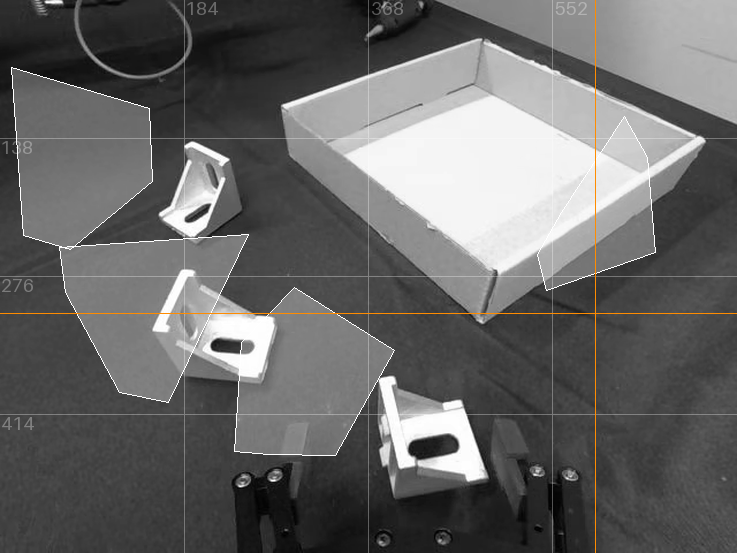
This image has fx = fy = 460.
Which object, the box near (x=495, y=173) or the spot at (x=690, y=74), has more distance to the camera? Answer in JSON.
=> {"result": "spot at (x=690, y=74)"}
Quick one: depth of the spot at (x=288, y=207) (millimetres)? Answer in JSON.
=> {"result_mm": 301}
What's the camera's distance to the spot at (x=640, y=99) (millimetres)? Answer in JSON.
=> {"result_mm": 407}
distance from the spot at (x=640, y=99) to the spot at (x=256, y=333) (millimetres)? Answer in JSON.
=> {"result_mm": 400}
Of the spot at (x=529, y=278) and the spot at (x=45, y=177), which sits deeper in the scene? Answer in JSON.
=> {"result": "spot at (x=45, y=177)"}
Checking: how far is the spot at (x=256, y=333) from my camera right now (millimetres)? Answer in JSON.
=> {"result_mm": 228}
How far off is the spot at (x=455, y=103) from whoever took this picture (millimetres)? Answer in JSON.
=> {"result_mm": 395}
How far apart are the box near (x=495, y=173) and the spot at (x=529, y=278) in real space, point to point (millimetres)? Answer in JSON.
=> {"result_mm": 118}
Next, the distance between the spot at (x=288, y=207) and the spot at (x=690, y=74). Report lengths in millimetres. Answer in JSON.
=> {"result_mm": 633}
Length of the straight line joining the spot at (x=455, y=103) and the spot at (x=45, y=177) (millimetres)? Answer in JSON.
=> {"result_mm": 326}
